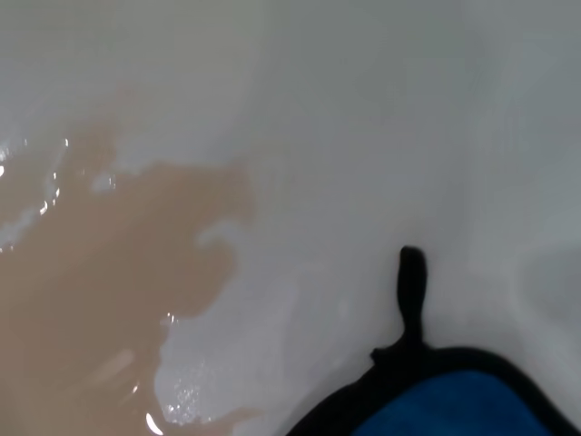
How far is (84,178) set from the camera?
0.250 meters

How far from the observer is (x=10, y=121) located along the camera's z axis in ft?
0.850

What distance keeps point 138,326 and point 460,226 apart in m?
0.142

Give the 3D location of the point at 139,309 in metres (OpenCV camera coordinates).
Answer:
(-0.067, 0.038, 0.234)

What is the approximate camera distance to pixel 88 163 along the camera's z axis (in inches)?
9.90

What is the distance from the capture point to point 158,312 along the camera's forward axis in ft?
0.765

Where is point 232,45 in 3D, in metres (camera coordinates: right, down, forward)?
(-0.030, -0.081, 0.259)

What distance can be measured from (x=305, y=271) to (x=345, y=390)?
0.050m

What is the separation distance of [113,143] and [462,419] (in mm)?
189

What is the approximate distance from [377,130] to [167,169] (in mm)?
96

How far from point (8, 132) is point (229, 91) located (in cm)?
10.4

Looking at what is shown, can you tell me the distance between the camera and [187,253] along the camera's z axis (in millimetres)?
238

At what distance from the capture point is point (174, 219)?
0.242m

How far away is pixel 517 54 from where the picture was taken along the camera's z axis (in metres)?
0.247

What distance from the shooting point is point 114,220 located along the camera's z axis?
9.63 inches

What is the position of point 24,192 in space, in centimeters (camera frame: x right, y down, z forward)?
(-12.3, -1.2, 25.1)

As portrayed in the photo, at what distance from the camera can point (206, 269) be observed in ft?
0.774

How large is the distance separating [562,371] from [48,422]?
20.6 centimetres
